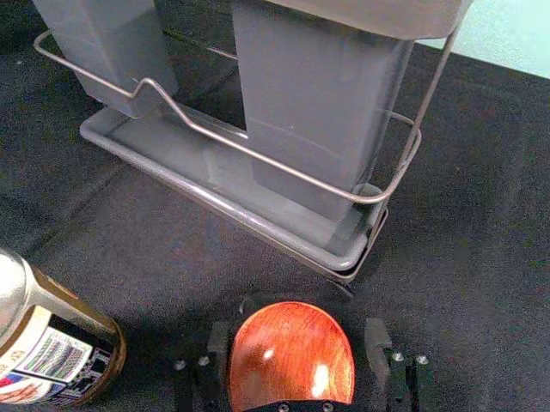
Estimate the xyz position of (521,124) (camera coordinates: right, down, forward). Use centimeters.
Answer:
(20.5, -6.8, 27.9)

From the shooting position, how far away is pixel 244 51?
130 millimetres

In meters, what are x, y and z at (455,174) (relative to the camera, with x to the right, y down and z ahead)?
(0.134, -0.024, 0.250)

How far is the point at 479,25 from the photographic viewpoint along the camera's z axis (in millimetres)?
329

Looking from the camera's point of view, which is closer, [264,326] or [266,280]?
[264,326]

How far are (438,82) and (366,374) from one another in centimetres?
26.6

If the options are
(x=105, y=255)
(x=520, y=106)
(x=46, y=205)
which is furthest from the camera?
(x=520, y=106)

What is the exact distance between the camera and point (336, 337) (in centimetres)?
16.4

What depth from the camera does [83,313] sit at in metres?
0.147

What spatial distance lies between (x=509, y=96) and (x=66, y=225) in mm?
377

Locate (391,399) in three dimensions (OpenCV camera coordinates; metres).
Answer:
(0.043, 0.071, 0.124)

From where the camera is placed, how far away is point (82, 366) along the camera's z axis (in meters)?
0.144

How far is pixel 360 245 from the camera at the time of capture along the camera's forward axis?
0.649ft

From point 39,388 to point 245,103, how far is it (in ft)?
0.466

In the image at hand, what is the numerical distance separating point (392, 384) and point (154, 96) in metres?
0.214

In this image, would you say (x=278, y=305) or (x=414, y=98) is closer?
(x=278, y=305)

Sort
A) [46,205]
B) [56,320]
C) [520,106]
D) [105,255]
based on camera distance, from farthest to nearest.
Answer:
[520,106] > [46,205] > [105,255] > [56,320]

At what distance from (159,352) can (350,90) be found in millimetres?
168

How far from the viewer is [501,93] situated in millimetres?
301

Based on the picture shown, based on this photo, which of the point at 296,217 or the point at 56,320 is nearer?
the point at 56,320

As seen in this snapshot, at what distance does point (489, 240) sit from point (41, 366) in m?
0.249

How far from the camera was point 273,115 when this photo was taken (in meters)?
0.147

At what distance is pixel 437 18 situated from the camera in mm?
80
